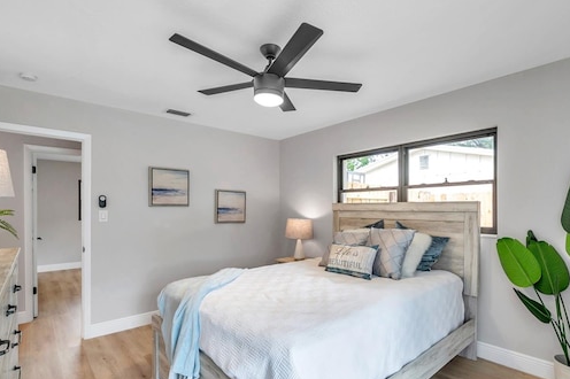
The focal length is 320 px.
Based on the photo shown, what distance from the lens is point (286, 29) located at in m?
2.08

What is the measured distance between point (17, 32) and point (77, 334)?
2.93 m

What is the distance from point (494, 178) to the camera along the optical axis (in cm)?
277

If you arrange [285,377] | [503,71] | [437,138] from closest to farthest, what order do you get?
[285,377]
[503,71]
[437,138]

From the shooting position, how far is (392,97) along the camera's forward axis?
3.24 meters

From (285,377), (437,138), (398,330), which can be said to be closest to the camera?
(285,377)

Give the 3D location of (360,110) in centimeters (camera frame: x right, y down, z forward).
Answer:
(90, -91, 371)

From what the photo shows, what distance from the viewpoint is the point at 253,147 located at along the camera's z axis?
16.0 feet

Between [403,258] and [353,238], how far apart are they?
1.85 feet

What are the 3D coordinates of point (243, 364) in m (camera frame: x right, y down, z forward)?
(-0.20, 0.84, 1.48)

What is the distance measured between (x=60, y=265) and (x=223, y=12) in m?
7.34

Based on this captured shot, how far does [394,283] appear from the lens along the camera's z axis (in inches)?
93.7

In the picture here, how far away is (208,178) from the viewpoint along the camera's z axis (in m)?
4.38

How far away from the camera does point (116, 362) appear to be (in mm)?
2837

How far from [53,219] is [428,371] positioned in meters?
7.78

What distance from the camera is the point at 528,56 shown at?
2358 millimetres

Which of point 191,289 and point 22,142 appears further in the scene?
point 22,142

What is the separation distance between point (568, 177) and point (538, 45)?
1.01m

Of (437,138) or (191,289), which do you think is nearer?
(191,289)

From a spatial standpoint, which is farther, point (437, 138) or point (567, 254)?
point (437, 138)

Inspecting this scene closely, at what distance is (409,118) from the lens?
3385mm

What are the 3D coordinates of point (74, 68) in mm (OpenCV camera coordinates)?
(-1719, -985, 2771)

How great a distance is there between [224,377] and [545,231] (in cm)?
261
